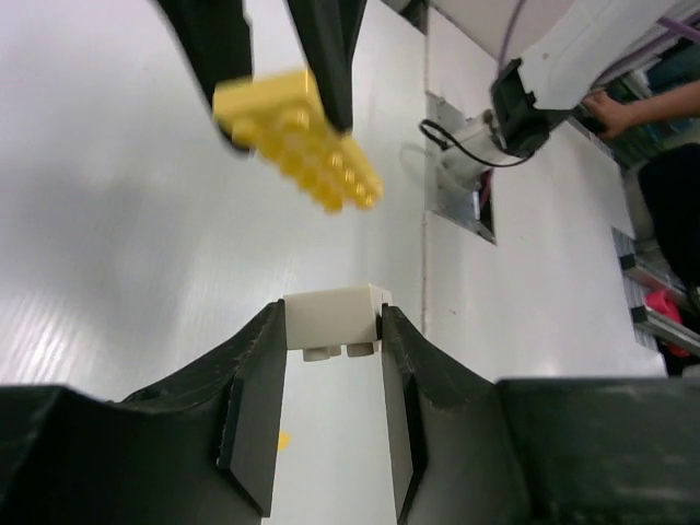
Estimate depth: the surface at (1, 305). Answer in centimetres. Roughly 25.6 centimetres
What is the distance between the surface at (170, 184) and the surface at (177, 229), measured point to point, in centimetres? Roughly 3.9 centimetres
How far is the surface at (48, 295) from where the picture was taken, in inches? Roughly 10.7 inches
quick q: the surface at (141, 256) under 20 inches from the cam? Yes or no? Yes
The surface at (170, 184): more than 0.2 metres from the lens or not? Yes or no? Yes
